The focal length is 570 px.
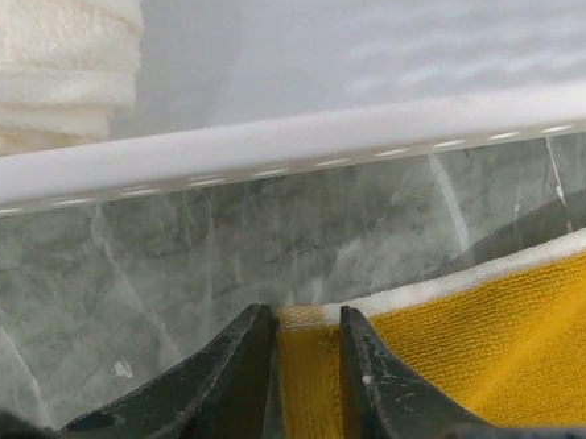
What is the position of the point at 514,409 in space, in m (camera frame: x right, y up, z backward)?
(0.063, -0.054, -0.156)

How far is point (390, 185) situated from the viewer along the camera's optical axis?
160 mm

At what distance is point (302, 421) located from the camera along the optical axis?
151 millimetres

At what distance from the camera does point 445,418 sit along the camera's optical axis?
7.6 cm

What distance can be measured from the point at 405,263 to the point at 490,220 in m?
0.028

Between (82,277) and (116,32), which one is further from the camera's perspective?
(82,277)

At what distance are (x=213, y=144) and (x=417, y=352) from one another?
0.104 m

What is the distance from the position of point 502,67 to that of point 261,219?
8.2 cm

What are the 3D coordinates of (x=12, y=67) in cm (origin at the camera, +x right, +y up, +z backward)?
(-4.8, 2.6, -10.3)

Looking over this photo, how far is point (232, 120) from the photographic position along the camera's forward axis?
0.504 feet

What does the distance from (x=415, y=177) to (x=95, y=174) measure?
4.27 inches

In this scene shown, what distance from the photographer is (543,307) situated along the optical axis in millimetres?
158

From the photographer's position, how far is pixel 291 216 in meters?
0.157

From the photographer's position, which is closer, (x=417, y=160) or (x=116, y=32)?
(x=116, y=32)

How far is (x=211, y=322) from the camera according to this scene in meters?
0.152

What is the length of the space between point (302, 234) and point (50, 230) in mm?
65

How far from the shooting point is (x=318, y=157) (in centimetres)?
7.7

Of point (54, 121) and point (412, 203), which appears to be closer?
point (54, 121)

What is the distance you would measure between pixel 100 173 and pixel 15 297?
0.094m

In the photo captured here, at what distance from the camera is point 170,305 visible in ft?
0.497

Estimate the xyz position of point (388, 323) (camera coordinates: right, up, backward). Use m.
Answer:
(0.027, -0.029, -0.155)
